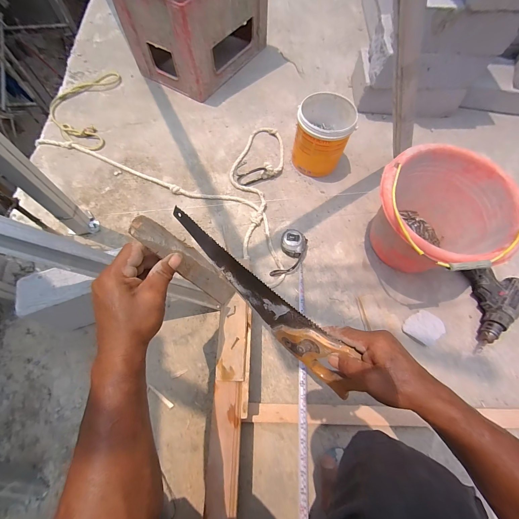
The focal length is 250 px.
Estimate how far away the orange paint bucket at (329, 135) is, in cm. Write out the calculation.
Opposite edges: (324, 92), (324, 177)
Real size ~ 24.6 cm
Size in pixels = 177 - 92 = 85 px
Depth = focal length * real size / size in pixels = 250 * 24.6 / 85 = 72.4 cm
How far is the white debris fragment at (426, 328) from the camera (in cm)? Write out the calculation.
Opposite edges: (408, 317), (440, 337)
Real size ~ 8.9 cm
Size in pixels = sqrt((440 - 408)**2 + (337 - 317)**2) = 38 px
Depth = focal length * real size / size in pixels = 250 * 8.9 / 38 = 58.6 cm
